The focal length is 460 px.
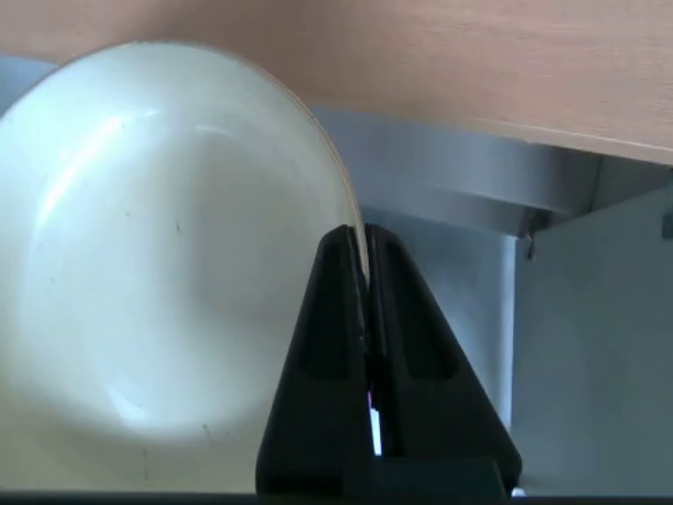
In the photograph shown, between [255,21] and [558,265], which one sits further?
[558,265]

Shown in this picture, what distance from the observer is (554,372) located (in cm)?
59.8

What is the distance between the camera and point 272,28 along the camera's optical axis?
0.756 ft

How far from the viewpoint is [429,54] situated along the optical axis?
0.717 feet

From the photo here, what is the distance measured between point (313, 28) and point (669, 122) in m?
0.168

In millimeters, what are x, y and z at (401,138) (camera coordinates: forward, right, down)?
(574, 81, -143)

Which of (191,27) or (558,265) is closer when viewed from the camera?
(191,27)

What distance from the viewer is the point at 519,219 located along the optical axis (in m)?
0.813

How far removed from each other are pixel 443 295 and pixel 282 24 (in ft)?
2.676

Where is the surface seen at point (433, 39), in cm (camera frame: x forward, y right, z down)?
(21.9, 4.6, -10.2)

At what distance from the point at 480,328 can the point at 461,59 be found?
2.712 ft

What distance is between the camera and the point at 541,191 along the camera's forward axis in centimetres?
54.7

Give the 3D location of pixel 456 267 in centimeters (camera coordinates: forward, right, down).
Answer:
(97.9, 25.3, 3.1)

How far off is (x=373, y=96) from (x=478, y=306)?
0.821 meters

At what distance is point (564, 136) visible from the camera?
0.676ft

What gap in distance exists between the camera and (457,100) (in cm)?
21.4

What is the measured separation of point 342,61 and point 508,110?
8.2cm

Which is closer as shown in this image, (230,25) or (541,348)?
(230,25)

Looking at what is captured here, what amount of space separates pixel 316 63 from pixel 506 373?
34.59 inches

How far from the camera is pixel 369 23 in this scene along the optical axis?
22.5cm

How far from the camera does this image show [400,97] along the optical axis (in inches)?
8.57
